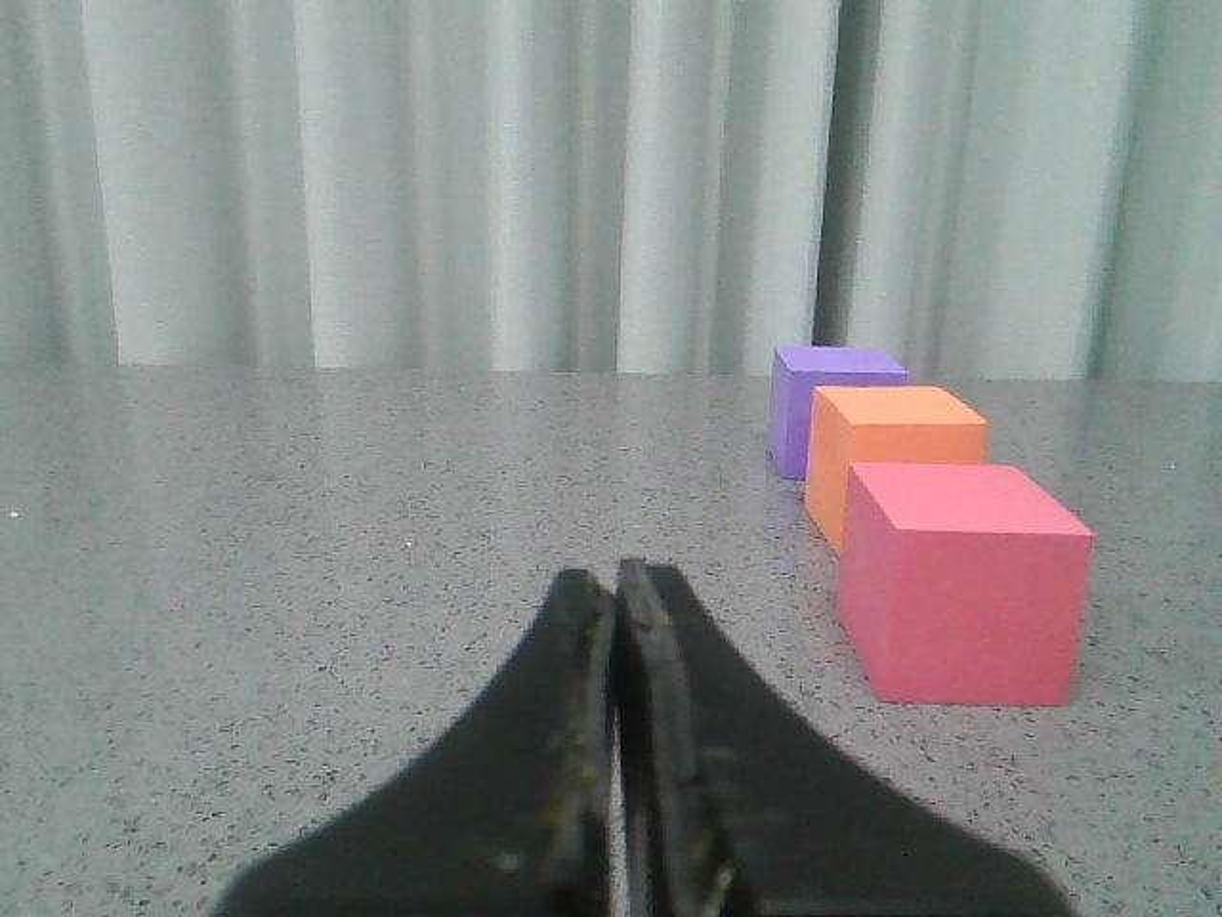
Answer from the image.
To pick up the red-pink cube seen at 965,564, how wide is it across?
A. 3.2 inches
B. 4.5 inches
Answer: A
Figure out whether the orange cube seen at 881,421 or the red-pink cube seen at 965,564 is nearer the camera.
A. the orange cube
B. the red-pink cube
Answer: B
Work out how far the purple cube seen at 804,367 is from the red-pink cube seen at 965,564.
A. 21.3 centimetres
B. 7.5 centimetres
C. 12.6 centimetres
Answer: A
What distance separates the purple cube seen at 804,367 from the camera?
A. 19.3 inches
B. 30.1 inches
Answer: A
